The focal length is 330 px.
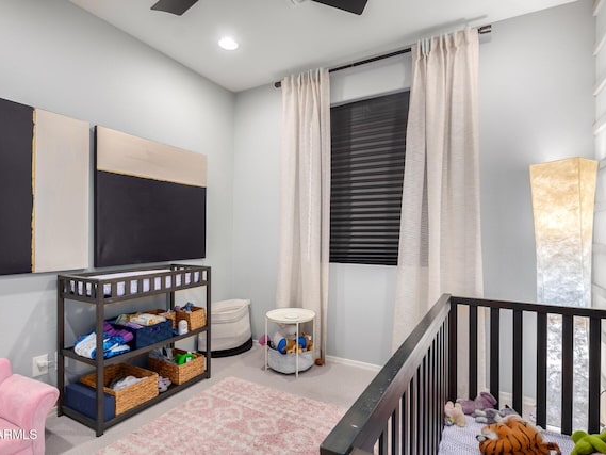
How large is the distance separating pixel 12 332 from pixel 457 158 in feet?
9.57

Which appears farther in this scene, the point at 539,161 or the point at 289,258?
the point at 289,258

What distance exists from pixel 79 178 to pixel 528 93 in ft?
9.80

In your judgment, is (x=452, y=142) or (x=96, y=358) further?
(x=452, y=142)

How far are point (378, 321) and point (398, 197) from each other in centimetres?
102

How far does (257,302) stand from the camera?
325cm

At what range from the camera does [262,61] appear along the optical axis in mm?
2775

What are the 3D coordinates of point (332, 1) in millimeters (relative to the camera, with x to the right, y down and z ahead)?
(162, -1222, 1766)

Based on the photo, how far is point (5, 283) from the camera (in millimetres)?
1788

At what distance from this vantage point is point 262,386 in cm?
235

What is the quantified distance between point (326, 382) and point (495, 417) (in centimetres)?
126

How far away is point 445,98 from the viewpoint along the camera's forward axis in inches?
90.7

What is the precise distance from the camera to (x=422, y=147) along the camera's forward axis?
7.78ft

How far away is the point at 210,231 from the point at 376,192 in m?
1.58

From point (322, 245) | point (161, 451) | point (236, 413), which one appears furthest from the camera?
point (322, 245)

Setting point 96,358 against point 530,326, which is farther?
point 530,326

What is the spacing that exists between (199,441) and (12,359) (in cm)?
114

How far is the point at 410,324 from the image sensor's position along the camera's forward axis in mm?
2396

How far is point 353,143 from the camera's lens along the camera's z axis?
9.25 ft

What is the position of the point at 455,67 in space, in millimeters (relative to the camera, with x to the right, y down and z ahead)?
(1059, -1110, 2269)

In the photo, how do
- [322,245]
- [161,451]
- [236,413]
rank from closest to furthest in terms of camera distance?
[161,451] < [236,413] < [322,245]

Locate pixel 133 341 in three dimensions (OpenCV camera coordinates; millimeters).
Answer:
(-1062, 714, 2046)

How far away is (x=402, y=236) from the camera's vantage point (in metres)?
2.43
